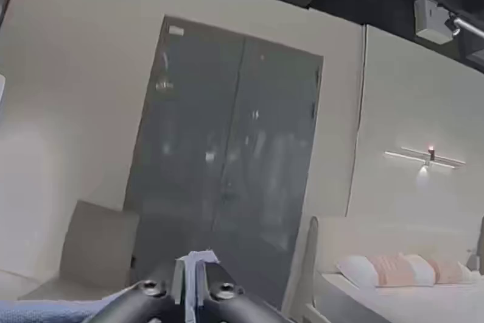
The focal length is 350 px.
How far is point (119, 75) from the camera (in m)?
2.701
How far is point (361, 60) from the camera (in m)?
3.088
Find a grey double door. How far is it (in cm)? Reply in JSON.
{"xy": [220, 151], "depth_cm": 275.7}
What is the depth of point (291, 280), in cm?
269.6
